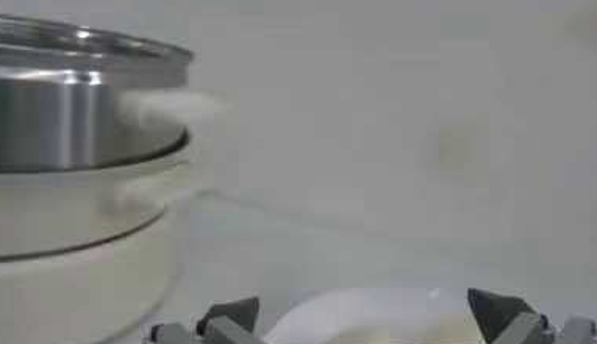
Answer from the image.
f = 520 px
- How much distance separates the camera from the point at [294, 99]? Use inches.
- It's 26.6 in away.
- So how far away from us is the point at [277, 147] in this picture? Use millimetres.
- That's 694 mm.
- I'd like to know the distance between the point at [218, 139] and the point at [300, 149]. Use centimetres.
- roughly 11.5 cm
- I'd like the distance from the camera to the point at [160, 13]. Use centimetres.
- It's about 69.2 cm away.
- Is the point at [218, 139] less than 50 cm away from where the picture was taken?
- No.
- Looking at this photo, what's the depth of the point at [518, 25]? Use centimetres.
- The depth is 59.5 cm.
